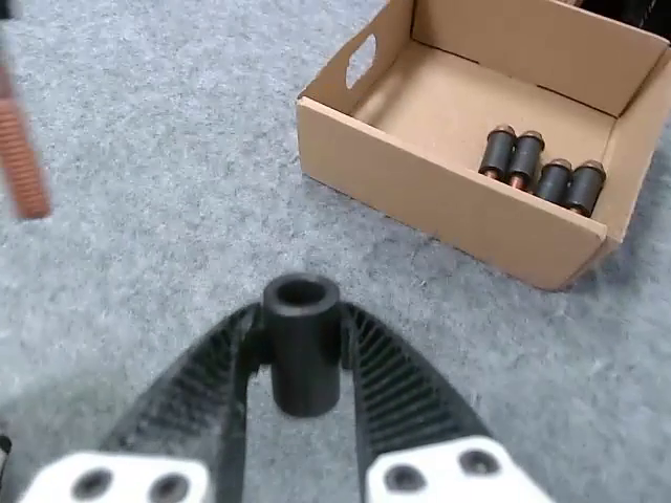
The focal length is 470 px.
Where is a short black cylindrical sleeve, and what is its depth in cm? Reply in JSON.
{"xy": [302, 351], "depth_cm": 12.1}
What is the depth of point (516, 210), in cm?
24.4
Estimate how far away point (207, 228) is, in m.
0.31
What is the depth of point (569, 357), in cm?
26.4
